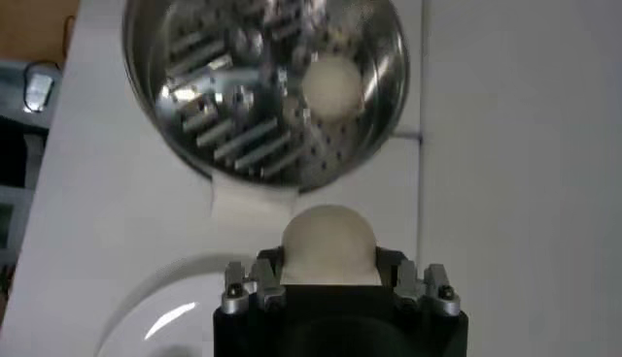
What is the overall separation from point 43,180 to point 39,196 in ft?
0.07

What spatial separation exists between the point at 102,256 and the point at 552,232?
0.58 meters

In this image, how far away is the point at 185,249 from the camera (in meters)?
0.49

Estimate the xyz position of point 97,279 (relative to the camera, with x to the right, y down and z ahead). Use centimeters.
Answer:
(-31.3, 14.4, 45.5)

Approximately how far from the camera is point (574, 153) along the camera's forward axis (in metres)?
0.33

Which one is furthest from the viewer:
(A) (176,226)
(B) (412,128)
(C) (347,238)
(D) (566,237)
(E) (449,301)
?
(B) (412,128)

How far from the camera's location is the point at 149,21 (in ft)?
1.08

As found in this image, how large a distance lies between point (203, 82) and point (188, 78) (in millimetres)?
19

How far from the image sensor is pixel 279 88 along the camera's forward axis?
16.35 inches

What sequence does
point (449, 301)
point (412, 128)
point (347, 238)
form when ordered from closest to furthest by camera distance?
point (449, 301) < point (347, 238) < point (412, 128)

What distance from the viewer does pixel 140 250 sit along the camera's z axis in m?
0.47

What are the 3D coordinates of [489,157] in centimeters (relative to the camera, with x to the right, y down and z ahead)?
(24.7, -3.1, 44.7)

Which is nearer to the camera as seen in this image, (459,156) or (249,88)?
(249,88)

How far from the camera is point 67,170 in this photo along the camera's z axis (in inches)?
18.43

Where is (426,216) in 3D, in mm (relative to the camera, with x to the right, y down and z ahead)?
(203, 67, 580)

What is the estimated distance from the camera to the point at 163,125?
36.3cm

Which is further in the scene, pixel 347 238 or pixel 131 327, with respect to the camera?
pixel 131 327

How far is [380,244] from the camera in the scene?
0.57m

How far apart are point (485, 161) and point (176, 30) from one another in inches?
17.29

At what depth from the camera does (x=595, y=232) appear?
0.30 metres

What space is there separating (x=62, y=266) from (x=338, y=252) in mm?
448

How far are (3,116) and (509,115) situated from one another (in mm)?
1130

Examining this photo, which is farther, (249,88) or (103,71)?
(103,71)
